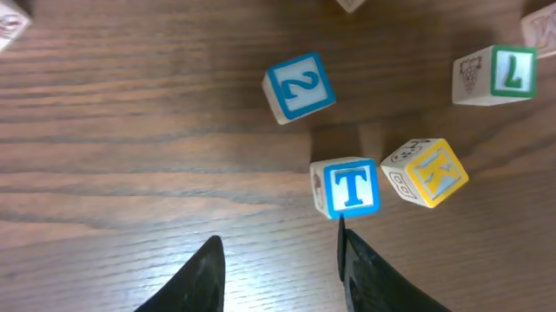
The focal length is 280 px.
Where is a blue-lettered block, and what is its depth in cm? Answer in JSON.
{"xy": [344, 182], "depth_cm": 15.3}
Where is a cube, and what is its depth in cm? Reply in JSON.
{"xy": [296, 85], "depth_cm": 14.9}
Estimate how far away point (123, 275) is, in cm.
17.1
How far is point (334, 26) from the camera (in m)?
0.181
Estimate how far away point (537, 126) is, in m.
0.199
